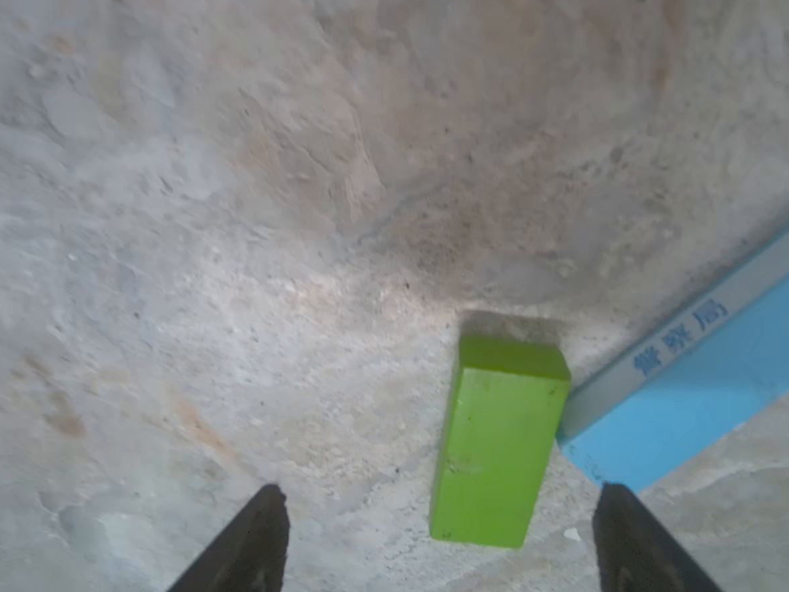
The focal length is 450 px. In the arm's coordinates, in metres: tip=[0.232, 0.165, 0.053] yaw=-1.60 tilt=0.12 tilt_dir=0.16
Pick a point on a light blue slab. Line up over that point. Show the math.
Light blue slab: at (741, 364)
Where the gripper would land: (447, 406)
Offset right in the picture ≈ 0.077 m
Offset up in the picture ≈ 0.014 m
Picture right, in the arm's axes = (cos(yaw), sin(yaw)) = (cos(-1.60), sin(-1.60)) = (-0.029, -1.000)
Picture up, in the arm's axes = (-sin(yaw), cos(yaw)) = (1.000, -0.029)
Move = offset right × picture right + offset up × picture up = 0.077 × (-0.029, -1.000) + 0.014 × (1.000, -0.029) = (0.012, -0.077) m
Goal = tip + move = (0.232, 0.165) + (0.012, -0.077) = (0.244, 0.088) m
Length of the move = √(0.012² + (-0.077)²) = 0.078 m
Lined up to begin with (within 0.02 m)? 0.078 ≥ 0.02, so no
